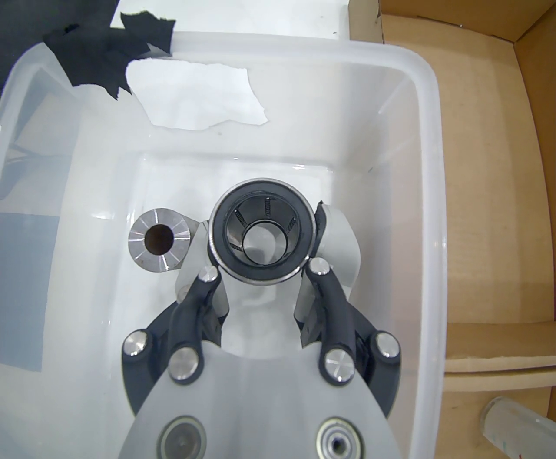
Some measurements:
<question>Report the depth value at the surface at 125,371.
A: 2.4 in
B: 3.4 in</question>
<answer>A</answer>
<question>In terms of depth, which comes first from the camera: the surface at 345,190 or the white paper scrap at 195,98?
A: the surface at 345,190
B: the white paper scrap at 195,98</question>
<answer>B</answer>
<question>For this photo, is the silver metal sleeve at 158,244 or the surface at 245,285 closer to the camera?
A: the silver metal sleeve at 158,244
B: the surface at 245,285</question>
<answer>A</answer>
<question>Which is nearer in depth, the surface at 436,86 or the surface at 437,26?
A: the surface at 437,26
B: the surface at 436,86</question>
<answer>B</answer>
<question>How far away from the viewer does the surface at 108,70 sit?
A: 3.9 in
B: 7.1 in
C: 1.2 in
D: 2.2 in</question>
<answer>A</answer>
